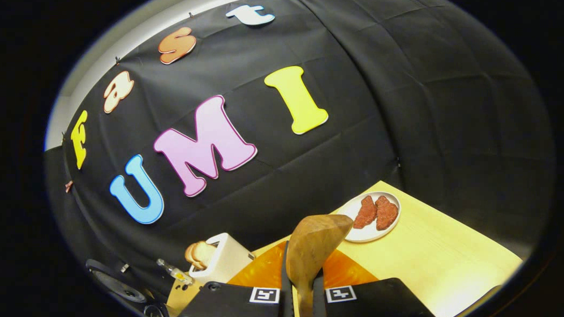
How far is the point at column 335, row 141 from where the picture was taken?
It's roughly 72.1 centimeters from the lens.

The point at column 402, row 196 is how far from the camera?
Its depth is about 42.1 centimeters.

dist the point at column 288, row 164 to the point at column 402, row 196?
Estimated: 44.9 centimeters.

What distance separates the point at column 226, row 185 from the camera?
About 64.5 centimeters from the camera.

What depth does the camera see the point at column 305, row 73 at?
About 67.6 centimeters.

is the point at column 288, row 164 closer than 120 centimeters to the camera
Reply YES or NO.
YES

